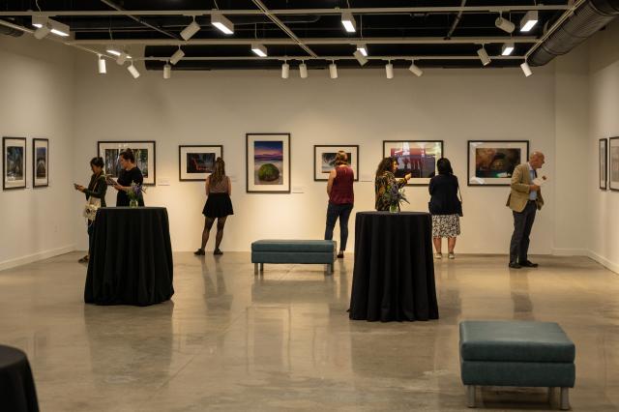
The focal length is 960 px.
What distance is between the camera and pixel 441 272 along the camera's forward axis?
14.4 meters

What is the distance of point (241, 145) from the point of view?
58.7ft

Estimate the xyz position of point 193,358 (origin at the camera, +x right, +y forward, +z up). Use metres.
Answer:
(-0.97, 8.05, -1.28)

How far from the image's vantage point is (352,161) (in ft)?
58.0

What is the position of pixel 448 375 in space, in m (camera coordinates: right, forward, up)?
(1.07, 7.41, -1.31)

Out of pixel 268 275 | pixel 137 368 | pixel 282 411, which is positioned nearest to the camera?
pixel 282 411

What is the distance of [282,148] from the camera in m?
17.8

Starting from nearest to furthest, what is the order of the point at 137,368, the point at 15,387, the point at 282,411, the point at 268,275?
the point at 15,387 → the point at 282,411 → the point at 137,368 → the point at 268,275

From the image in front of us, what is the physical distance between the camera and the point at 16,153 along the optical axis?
15.2 m

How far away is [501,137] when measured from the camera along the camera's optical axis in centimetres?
1741

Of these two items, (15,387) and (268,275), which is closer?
(15,387)

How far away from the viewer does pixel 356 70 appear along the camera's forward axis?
17797 mm

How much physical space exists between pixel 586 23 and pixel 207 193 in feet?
25.7

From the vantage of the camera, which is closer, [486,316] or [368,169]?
[486,316]

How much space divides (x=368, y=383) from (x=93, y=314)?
422 cm

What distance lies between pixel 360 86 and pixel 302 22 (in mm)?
3623

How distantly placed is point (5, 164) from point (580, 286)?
8.65m

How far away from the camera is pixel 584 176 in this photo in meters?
17.0

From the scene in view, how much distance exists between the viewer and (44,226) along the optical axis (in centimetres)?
1648

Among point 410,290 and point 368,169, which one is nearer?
point 410,290

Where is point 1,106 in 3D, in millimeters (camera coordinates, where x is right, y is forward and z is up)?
(-4711, 14711, 1516)

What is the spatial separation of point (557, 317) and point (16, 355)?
7.06 m

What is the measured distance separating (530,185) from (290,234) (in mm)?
4892
